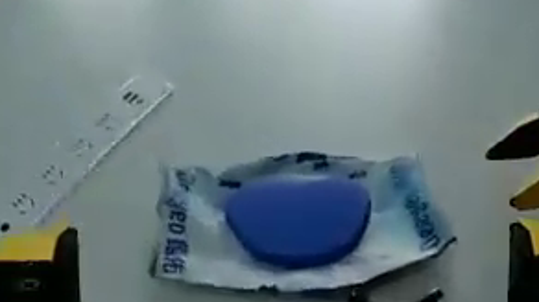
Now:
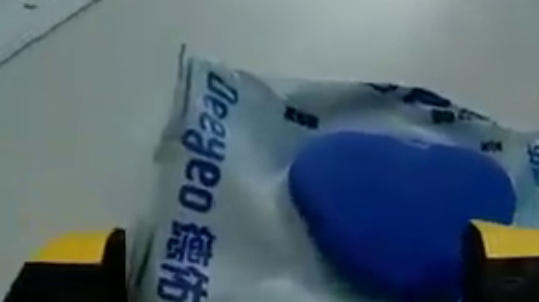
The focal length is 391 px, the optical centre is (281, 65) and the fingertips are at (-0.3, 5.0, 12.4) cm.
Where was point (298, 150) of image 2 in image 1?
[227, 200]
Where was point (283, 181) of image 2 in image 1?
[222, 217]
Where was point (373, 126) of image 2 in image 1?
[275, 179]
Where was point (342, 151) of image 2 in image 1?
[254, 196]
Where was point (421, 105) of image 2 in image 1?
[307, 162]
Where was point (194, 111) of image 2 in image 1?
[171, 189]
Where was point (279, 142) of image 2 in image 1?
[218, 198]
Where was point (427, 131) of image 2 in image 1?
[308, 176]
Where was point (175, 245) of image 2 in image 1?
[169, 249]
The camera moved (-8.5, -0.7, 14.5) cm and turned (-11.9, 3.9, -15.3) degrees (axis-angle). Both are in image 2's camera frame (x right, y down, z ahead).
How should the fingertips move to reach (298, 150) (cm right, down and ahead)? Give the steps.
Same point in image 1: (227, 200)
Lens distortion: small
Corrected for the turn = (227, 200) rotated by (11.9, -3.9, 15.3) degrees = (180, 95)
Shift in x = 180 - 298 = -118 px
Pixels from centre = 180 - 281 = -101 px
Depth = (focal length × move right - pixels from centre × move ahead) / shift = (391 × (-8.5) - (-101) × 14.5) / (-118) = (-3323.5 - (-1464.5)) / (-118) = -1859 / (-118) = 15.8 cm
Right of the camera = (x - centre x) × depth / focal length = (298 - 281) × 15.8 / 391 = 0.7 cm
Down from the camera = (y - centre y) × depth / focal length = (150 - 65) × 15.8 / 391 = 3.4 cm
From the fingertips = (right, down, depth) - fingertips = (0.7, 3.4, 15.8) - (-0.3, 5.0, 12.4) = (1.0, -1.6, 3.4) cm
Between the fingers? no
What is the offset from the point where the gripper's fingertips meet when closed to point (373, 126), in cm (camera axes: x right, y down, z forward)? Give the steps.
Same point in image 1: (275, 179)
Lens distortion: small
Corrected for the turn = (275, 179) rotated by (11.9, -3.9, 15.3) degrees = (231, 87)
Shift in x = 231 - 373 = -142 px
Pixels from centre = 231 - 281 = -50 px
Depth = (focal length × move right - pixels from centre × move ahead) / shift = (391 × (-8.5) - (-50) × 14.5) / (-142) = (-3323.5 - (-725)) / (-142) = -2598.5 / (-142) = 18.3 cm
Right of the camera = (x - centre x) × depth / focal length = (373 - 281) × 18.3 / 391 = 4.3 cm
Down from the camera = (y - centre y) × depth / focal length = (126 - 65) × 18.3 / 391 = 2.9 cm
From the fingertips = (right, down, depth) - fingertips = (4.3, 2.9, 18.3) - (-0.3, 5.0, 12.4) = (4.6, -2.1, 5.9) cm
Between the fingers? no
